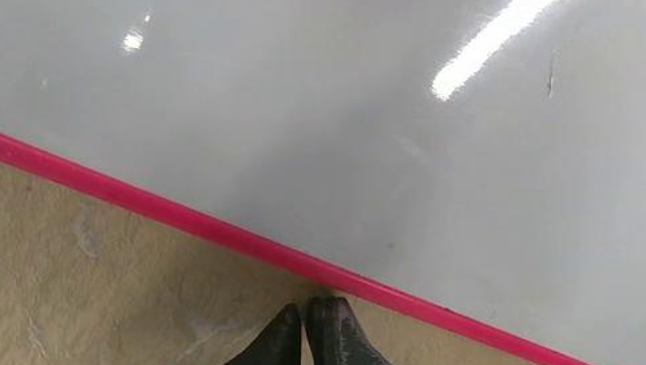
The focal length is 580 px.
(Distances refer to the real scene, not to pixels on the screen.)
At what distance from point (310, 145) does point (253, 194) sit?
0.02 metres

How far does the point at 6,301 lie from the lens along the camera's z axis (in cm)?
13.3

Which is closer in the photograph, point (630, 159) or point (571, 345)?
point (630, 159)

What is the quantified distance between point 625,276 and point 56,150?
0.475 feet

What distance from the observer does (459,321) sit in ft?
0.50

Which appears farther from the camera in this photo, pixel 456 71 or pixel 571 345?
pixel 571 345

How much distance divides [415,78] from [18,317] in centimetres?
10.6

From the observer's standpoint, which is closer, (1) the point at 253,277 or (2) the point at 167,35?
(2) the point at 167,35

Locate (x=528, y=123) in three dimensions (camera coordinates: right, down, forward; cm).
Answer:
(4.8, -1.3, 13.1)

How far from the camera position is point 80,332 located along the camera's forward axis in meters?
0.14

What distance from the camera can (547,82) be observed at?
0.13m

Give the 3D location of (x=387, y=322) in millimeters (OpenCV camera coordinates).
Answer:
(17, 37, 150)

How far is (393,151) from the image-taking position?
0.13 metres

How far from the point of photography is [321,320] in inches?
5.11

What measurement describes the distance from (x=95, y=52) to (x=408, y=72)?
0.206 ft

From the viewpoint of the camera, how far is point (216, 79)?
0.12 meters

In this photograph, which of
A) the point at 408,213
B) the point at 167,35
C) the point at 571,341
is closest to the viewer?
the point at 167,35

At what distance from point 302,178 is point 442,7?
47 mm

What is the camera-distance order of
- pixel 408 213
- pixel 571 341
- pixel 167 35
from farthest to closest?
pixel 571 341 > pixel 408 213 > pixel 167 35

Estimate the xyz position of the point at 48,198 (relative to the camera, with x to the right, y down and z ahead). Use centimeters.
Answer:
(-5.9, 0.4, 12.5)

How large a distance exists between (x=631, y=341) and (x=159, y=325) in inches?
5.29

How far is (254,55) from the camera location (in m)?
0.12

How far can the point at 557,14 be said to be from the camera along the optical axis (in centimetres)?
12.2
